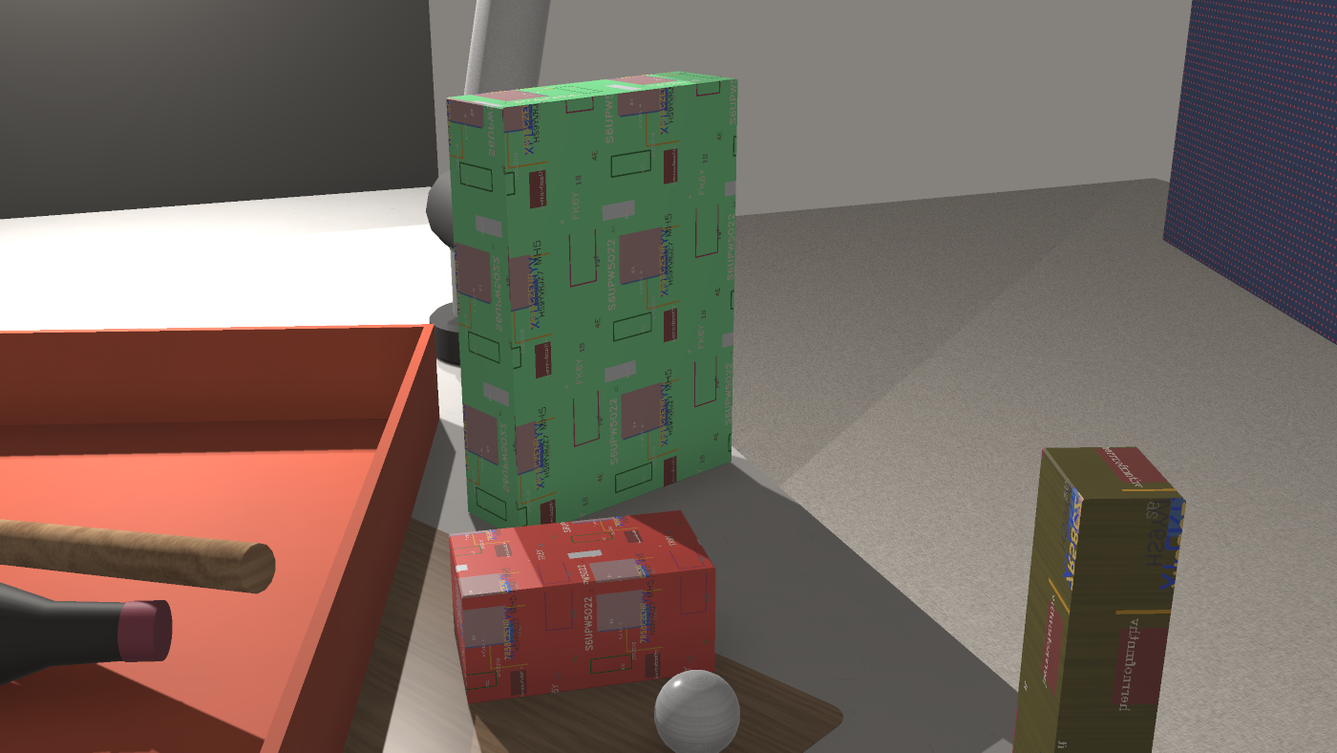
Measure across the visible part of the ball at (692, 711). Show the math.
Actual size ≈ 3.9 cm
Edge pixels: (654, 711), (739, 711)
Apparent size = 739 - 654 = 85 px
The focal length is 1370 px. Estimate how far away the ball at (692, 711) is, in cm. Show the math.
Distance = focal length · actual size / apparent size = 1370 · 3.9 / 85 = 62.9 cm
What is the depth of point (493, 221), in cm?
79.4
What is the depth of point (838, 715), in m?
0.67
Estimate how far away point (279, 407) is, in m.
1.03
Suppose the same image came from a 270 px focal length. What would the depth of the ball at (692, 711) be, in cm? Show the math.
Distance = focal length · actual size / apparent size = 270 · 3.9 / 85 = 12.4 cm
